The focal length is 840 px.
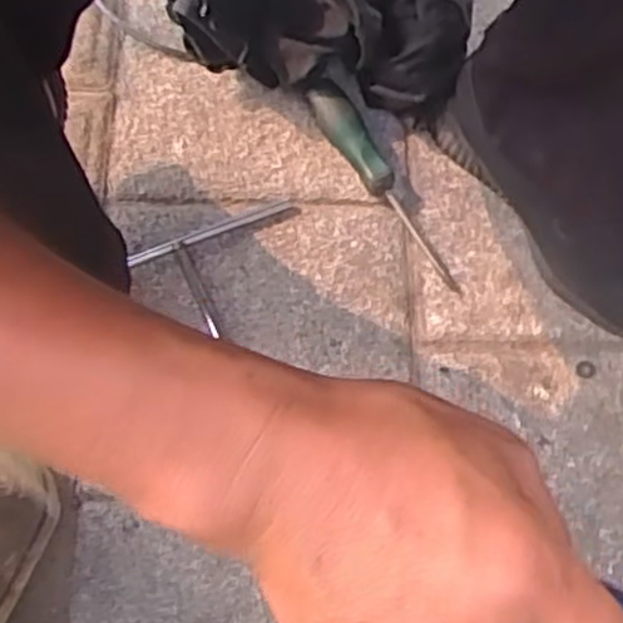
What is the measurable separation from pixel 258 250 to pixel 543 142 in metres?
0.23

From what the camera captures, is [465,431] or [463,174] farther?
[463,174]

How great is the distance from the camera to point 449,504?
249mm

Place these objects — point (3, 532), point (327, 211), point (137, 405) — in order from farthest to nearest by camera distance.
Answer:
1. point (327, 211)
2. point (3, 532)
3. point (137, 405)

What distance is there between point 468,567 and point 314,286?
44.4 cm

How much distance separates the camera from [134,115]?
0.73m

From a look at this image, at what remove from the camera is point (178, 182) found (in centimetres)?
70.7

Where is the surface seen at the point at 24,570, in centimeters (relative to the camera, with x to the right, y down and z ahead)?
(-18.6, 16.8, 52.4)

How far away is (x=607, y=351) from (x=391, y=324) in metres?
0.16

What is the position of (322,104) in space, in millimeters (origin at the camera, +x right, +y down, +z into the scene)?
(8, -168, 705)

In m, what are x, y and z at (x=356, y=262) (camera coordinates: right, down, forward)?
(0.035, -0.038, 0.683)

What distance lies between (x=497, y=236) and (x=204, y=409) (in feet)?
1.57

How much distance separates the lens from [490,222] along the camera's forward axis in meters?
0.70

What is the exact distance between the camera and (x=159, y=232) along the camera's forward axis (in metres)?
0.69

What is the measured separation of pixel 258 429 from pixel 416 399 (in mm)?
54

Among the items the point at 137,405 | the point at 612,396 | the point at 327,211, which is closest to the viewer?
the point at 137,405

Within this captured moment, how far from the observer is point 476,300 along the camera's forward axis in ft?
2.20

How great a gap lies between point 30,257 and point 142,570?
359 mm

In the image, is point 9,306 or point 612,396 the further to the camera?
point 612,396

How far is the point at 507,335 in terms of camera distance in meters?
0.66

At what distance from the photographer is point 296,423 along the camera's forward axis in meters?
0.26

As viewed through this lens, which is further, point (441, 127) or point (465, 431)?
point (441, 127)

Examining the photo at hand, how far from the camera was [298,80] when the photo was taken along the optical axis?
2.287ft
